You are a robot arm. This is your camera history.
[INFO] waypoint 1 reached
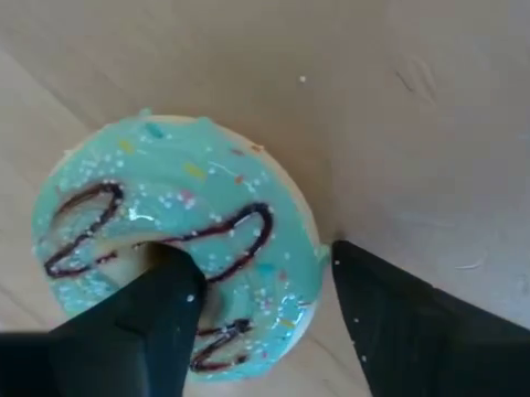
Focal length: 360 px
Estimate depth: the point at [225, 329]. about 9.3cm
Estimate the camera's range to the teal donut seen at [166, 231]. about 8.4cm
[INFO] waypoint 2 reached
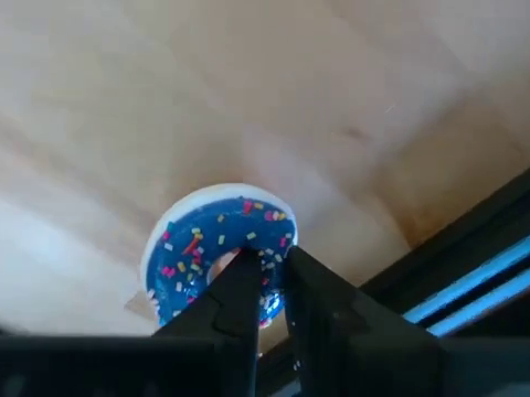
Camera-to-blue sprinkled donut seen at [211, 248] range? about 9.5cm
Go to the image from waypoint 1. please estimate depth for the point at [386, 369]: about 7.7cm
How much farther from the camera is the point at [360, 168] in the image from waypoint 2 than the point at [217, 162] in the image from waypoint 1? 3.7cm
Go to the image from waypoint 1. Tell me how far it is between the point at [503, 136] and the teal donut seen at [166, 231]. about 7.9cm
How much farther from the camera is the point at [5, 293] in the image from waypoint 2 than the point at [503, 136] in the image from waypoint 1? 6.4cm
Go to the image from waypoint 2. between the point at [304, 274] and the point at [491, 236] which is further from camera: the point at [491, 236]
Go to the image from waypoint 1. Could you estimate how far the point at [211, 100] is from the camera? about 9.2cm
